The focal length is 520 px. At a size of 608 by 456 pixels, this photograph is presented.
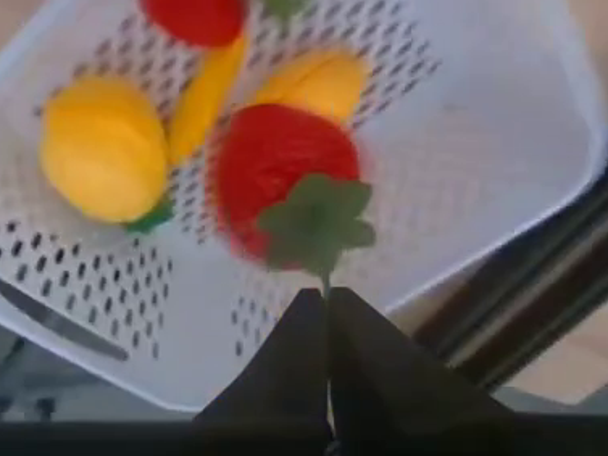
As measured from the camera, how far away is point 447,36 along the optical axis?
0.217 meters

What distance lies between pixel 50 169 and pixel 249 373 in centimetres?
15.0

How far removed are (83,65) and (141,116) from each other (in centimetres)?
4.0

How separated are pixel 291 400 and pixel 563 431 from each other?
3.3 centimetres

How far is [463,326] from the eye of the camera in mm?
335

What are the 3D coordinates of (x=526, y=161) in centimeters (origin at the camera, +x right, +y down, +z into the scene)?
(7.7, -2.3, 18.3)

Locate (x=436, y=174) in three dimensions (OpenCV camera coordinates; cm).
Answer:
(5.4, -2.2, 21.6)

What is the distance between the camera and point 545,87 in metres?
0.172

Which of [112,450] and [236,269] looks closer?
[112,450]

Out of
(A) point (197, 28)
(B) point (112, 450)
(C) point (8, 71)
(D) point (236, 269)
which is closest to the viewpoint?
(B) point (112, 450)

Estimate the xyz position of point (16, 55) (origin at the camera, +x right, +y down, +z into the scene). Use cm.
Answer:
(-6.9, -4.1, 12.0)

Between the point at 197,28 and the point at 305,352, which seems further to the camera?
the point at 197,28

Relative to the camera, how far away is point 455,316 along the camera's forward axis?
1.101 feet

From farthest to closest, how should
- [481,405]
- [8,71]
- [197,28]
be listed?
[197,28]
[8,71]
[481,405]

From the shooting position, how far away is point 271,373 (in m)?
0.068

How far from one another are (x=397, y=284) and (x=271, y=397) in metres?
0.154

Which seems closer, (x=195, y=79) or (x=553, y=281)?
(x=195, y=79)

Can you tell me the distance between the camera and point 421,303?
33.3cm

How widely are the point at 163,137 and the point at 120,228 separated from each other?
0.066m

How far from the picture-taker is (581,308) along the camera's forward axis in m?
0.325

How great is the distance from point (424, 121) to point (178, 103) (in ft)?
0.350

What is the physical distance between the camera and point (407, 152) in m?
0.232

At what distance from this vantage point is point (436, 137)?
223 millimetres
